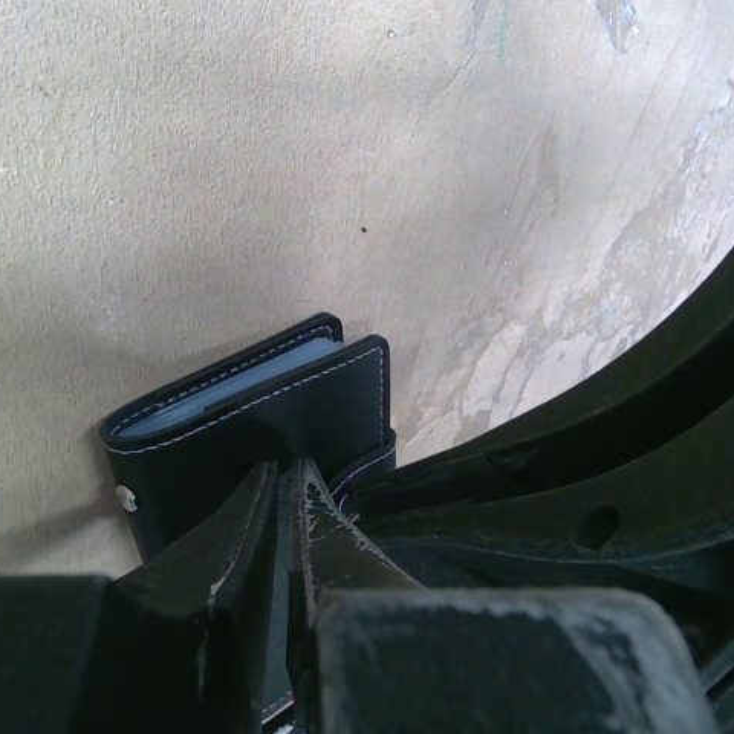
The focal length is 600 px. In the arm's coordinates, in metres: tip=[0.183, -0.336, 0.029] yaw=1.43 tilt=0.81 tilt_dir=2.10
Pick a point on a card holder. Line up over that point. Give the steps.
Card holder: pixel (297, 396)
Where the gripper would land: (238, 442)
Error right in the image: about 0.008 m
Error up in the image: about 0.017 m
Image right, in the arm's axes = (cos(yaw), sin(yaw)) = (cos(1.43), sin(1.43)) = (0.140, 0.990)
Image up, in the arm's axes = (-sin(yaw), cos(yaw)) = (-0.990, 0.140)
Move = error right * image right + error up * image up = 0.008 * (0.140, 0.990) + 0.017 * (-0.990, 0.140) = (-0.016, 0.010) m
Goal = tip + move = (0.183, -0.336) + (-0.016, 0.010) = (0.167, -0.326) m
Distance to move = sqrt((-0.016)^2 + 0.010^2) = 0.019 m
Already lined up (within 0.02 m)? 0.019 < 0.02, so yes
